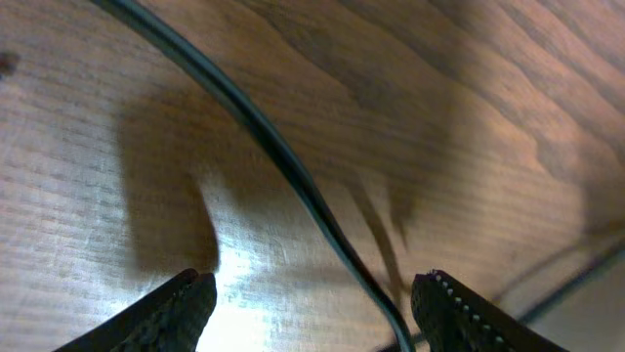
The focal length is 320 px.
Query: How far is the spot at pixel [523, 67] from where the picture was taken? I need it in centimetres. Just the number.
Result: 11.0
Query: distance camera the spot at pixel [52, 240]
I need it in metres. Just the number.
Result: 0.087
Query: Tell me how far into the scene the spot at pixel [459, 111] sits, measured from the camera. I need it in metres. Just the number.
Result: 0.108
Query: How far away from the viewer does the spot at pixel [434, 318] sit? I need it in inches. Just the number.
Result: 3.5
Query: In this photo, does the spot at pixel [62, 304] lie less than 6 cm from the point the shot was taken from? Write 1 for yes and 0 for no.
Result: 0
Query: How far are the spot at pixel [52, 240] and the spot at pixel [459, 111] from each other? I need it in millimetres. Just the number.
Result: 130
